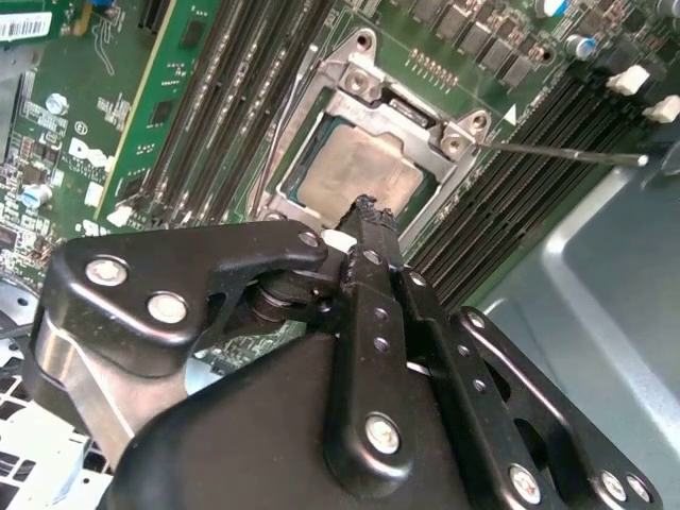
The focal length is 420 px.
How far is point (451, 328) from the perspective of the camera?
0.10 metres

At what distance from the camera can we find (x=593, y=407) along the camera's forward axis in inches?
5.62

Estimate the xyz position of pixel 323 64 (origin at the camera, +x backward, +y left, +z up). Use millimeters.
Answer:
(-158, 5, 71)

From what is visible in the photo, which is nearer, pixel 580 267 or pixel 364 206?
pixel 364 206

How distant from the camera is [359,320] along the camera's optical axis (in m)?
0.09

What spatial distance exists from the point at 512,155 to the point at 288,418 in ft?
0.50

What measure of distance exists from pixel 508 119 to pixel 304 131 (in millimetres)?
83

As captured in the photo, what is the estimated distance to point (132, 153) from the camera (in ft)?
0.49

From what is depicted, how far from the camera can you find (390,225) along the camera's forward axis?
15.5 centimetres

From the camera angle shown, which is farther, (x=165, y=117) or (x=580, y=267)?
(x=580, y=267)

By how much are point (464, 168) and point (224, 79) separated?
0.339 ft

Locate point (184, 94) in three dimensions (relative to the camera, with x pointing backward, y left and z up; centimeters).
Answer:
(-16.0, 5.9, 6.1)

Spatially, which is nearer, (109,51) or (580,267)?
(109,51)

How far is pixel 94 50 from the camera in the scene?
157 mm

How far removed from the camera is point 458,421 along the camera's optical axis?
0.249ft

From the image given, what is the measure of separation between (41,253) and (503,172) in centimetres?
22.1

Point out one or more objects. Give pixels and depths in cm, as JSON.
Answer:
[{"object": "cpu cover", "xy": [367, 95], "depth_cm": 16.3}]

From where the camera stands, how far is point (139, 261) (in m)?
0.07
